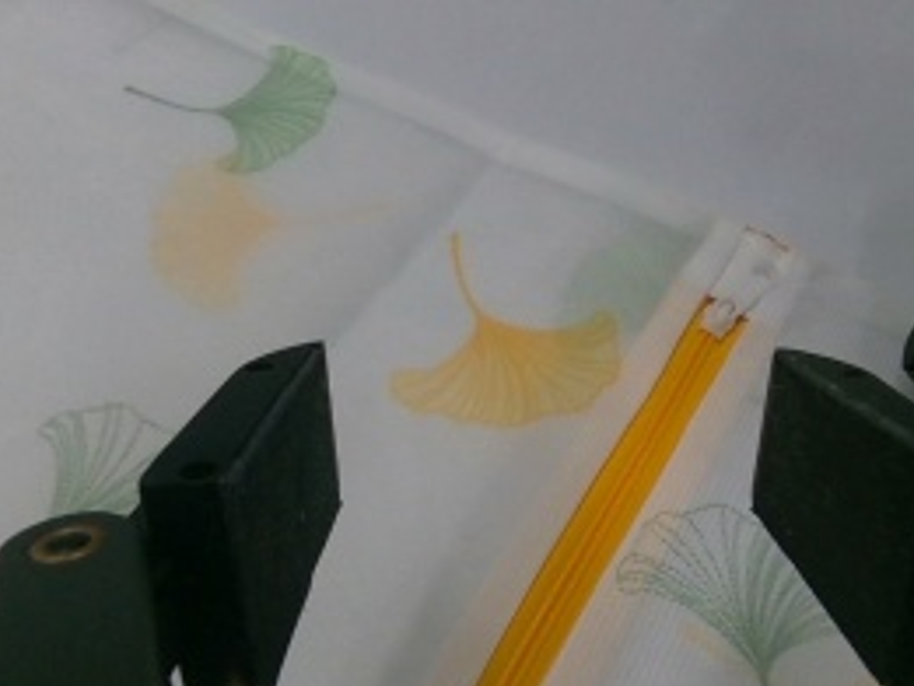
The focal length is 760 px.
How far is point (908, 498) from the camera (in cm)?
7.7
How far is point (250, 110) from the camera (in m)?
0.222
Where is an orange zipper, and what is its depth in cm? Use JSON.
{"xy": [579, 561], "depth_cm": 15.4}
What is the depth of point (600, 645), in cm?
14.5
